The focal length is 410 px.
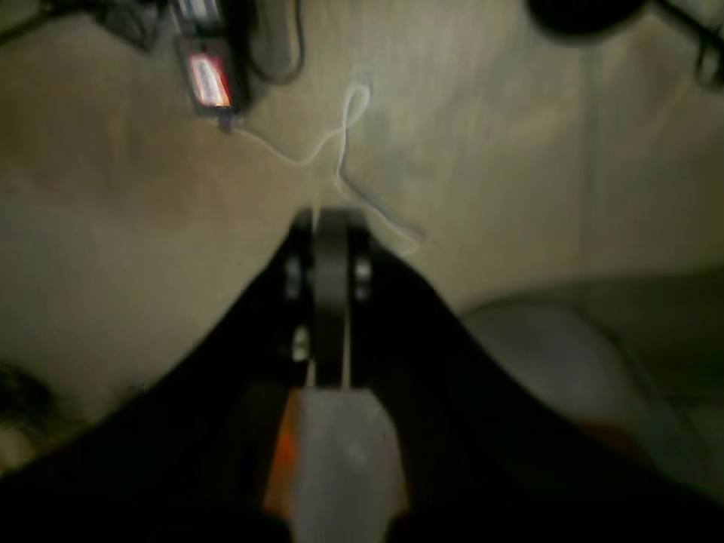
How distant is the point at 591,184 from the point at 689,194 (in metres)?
0.06

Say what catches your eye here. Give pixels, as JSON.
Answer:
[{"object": "thin white cord", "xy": [345, 136]}]

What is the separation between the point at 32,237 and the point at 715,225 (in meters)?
0.47

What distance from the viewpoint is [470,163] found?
246 mm

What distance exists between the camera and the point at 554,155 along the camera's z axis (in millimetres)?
241

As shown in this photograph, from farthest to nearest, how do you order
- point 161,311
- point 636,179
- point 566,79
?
point 161,311 > point 636,179 > point 566,79

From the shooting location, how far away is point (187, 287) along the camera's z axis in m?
0.33

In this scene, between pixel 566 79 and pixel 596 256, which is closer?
pixel 566 79

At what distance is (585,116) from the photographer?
0.742 feet

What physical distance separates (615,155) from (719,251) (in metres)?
0.10

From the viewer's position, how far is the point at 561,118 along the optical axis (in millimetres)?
227

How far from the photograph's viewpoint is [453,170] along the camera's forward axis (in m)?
0.25

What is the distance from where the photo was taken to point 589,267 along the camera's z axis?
0.942 ft

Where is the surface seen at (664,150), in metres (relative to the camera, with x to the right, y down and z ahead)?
(0.166, -0.067, 0.237)

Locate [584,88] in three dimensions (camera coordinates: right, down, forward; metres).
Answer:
(0.113, -0.093, 0.217)

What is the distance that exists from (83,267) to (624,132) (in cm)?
38.3

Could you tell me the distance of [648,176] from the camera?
0.808 feet
